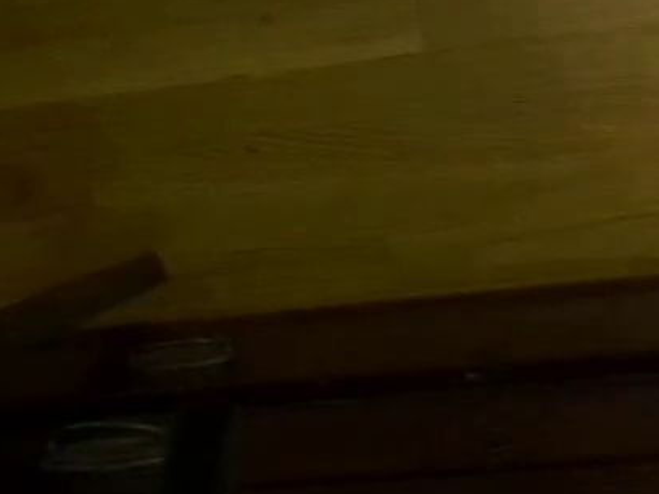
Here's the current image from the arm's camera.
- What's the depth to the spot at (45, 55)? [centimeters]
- Estimated at 120.7 centimeters.
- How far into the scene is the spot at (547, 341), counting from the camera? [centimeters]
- Approximately 80.0 centimeters.
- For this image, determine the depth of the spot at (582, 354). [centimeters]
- It's 77.1 centimeters away.
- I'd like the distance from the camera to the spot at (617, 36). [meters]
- 1.117 meters or so.
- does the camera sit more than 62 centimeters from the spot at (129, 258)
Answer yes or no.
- yes
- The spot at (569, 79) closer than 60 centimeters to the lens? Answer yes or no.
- no
